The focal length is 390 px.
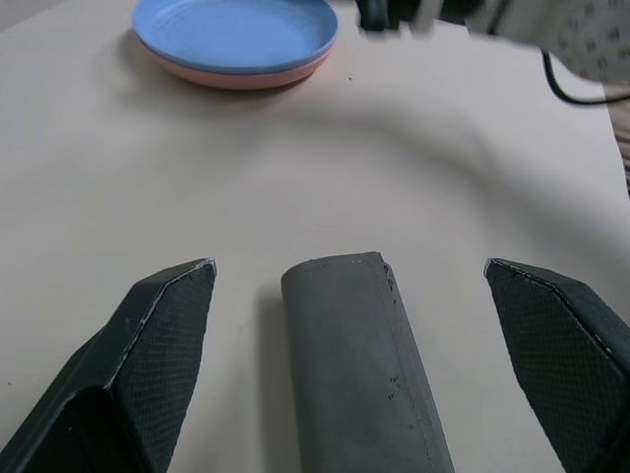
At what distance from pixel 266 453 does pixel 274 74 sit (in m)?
0.274

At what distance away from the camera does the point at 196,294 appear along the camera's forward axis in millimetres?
90

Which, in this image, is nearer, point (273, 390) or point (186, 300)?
point (186, 300)

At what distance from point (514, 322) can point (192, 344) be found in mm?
73

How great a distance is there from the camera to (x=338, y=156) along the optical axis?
0.302 metres

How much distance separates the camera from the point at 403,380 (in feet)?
0.534

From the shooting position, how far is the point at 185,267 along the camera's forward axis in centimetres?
9.1

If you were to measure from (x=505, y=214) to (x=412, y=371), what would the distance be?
16.6 centimetres

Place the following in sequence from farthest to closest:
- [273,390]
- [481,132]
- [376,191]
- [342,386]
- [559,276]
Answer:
[481,132], [376,191], [273,390], [342,386], [559,276]

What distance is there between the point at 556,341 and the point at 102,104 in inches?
14.11

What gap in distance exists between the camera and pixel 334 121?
327 millimetres

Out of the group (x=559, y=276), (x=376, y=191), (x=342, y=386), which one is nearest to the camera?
(x=559, y=276)

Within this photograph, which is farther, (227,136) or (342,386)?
(227,136)

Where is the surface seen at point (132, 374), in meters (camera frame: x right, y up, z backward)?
(-0.029, -0.022, -0.061)

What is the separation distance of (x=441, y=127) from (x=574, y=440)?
307 mm

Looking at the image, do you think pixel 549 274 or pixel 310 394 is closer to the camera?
pixel 549 274

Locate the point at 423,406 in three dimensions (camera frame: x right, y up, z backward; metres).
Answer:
(0.044, -0.069, -0.157)

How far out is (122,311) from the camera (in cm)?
7.0

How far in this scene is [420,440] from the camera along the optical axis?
14.9 cm

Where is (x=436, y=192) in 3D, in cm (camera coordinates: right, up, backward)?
(9.0, 3.3, -28.6)

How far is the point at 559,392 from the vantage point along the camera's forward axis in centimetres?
7.1

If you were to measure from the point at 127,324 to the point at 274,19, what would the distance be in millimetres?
424

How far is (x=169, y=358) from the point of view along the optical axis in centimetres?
7.3
